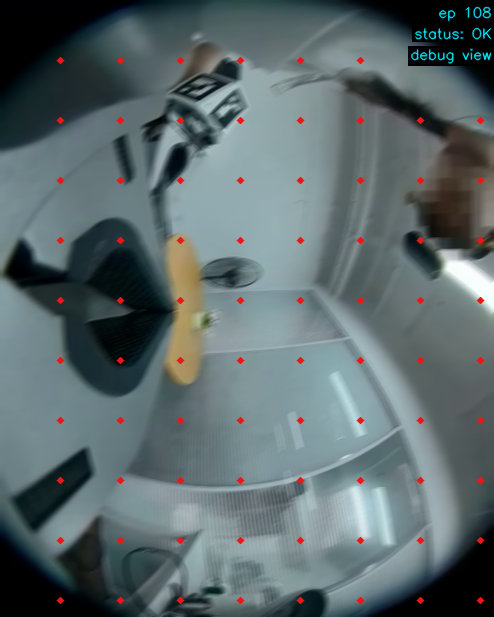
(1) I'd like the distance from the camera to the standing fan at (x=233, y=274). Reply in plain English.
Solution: 1.90m.
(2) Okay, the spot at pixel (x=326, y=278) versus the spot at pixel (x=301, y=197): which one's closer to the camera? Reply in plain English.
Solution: Should be the spot at pixel (x=301, y=197).
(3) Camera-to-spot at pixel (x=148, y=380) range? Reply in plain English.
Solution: That's 0.06m.
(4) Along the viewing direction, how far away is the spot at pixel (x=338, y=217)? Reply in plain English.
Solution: About 1.83m from the camera.
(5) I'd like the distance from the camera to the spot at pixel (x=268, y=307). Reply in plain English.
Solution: Depth: 1.97m.
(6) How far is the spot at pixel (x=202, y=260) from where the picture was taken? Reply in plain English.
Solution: Somewhere near 2.08m.
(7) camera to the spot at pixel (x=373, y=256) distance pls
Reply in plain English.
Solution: The spot at pixel (x=373, y=256) sits about 1.96m away.
